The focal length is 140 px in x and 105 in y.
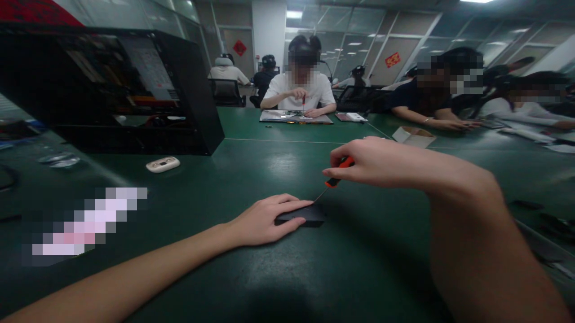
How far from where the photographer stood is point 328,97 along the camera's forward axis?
1.05 m

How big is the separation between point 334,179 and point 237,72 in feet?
9.22

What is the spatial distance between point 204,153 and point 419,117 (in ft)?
4.16

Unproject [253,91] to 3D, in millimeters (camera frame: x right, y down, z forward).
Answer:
(-474, -1580, 2418)

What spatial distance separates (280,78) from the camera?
3.375 ft

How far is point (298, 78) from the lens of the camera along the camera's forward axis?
1032 mm

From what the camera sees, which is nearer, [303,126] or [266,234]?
[266,234]

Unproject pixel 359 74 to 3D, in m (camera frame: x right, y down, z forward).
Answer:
(1.191, -1.763, 2.161)

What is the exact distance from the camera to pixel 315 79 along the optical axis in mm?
1003

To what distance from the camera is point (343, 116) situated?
909mm

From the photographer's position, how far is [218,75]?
208.1cm

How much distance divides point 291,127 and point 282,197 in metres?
0.58

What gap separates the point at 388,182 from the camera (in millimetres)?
143

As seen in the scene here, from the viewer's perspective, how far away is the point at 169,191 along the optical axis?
14.10 inches

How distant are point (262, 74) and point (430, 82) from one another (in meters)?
2.06

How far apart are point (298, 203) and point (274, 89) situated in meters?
1.09

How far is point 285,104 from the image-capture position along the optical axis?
44.15 inches

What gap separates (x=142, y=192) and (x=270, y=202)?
1.062 ft

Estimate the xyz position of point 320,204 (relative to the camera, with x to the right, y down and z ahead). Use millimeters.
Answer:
(78, 112, 278)
